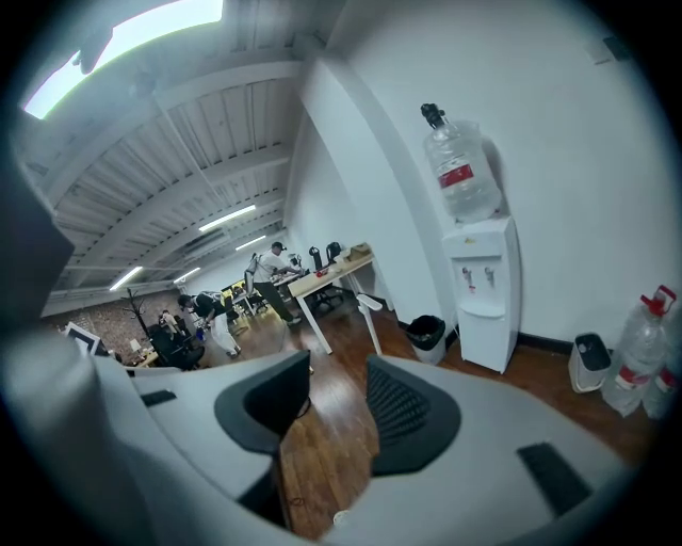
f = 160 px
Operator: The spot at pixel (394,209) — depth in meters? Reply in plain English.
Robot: About 0.95 meters.
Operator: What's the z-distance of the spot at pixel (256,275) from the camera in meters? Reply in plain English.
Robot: 2.52 meters.
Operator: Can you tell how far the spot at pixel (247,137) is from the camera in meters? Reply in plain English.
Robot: It's 1.77 meters away.
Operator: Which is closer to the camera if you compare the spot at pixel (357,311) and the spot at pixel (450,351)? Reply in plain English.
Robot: The spot at pixel (450,351) is nearer.
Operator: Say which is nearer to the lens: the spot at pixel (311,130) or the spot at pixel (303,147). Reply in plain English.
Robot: The spot at pixel (311,130), it seems.
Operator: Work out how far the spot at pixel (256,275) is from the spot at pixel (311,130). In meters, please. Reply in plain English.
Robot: Best guess: 2.31 meters.
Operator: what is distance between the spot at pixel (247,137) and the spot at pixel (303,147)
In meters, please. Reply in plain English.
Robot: Estimated: 0.87 meters.
